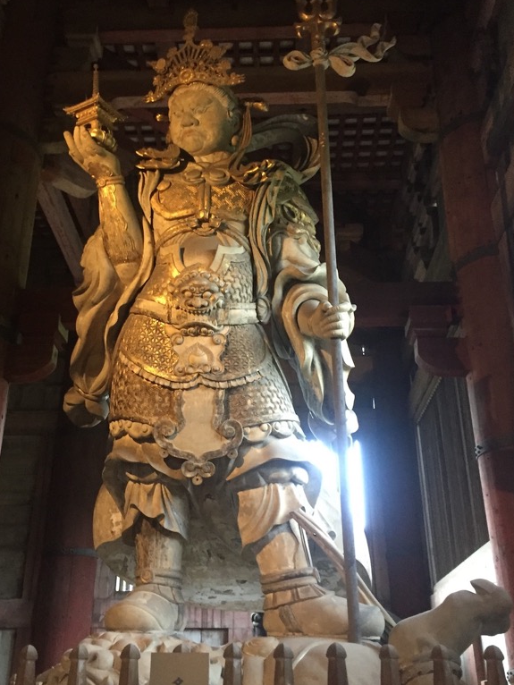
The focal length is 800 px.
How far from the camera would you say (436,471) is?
584cm

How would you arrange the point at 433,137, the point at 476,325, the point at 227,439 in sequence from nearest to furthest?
the point at 227,439
the point at 476,325
the point at 433,137

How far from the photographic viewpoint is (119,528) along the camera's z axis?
8.84ft

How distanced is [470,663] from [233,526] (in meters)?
2.78

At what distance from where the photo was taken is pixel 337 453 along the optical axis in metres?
2.55

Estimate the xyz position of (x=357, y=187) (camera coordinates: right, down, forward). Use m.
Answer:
(0.77, -1.19, 6.19)

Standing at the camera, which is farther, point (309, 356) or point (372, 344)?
point (372, 344)

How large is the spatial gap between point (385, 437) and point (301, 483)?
3.88 metres

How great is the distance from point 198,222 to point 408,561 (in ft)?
13.0

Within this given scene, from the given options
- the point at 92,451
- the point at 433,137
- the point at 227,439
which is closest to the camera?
the point at 227,439

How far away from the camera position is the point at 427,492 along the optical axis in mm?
6083

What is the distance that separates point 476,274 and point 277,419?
172 centimetres

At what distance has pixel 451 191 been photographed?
13.7 feet

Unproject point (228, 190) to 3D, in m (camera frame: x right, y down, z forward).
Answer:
(-0.11, -0.58, 3.07)

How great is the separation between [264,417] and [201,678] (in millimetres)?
1143

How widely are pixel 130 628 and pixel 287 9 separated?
366 cm

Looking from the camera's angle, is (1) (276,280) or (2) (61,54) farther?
(2) (61,54)

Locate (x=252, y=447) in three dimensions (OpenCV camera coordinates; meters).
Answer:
(-0.01, 0.34, 2.60)

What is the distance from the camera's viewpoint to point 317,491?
266cm

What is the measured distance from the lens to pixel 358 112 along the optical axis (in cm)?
551

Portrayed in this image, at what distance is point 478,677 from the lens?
4.32 metres

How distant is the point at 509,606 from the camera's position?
86.2 inches

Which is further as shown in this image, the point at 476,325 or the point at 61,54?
the point at 61,54
